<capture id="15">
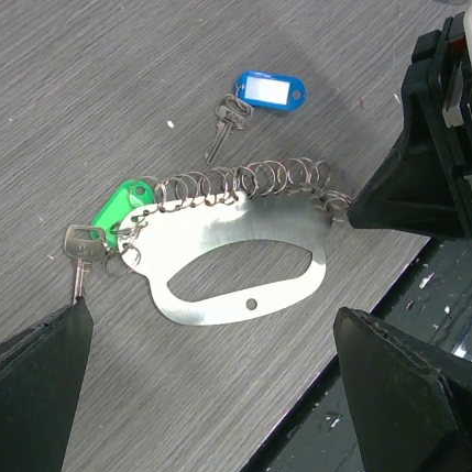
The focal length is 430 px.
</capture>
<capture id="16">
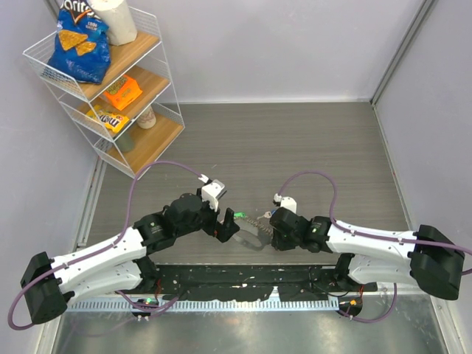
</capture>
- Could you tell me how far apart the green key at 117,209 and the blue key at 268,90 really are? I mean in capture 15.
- 131 millimeters
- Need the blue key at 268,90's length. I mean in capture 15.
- 49 millimeters
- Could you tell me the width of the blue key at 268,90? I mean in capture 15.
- 22 millimeters
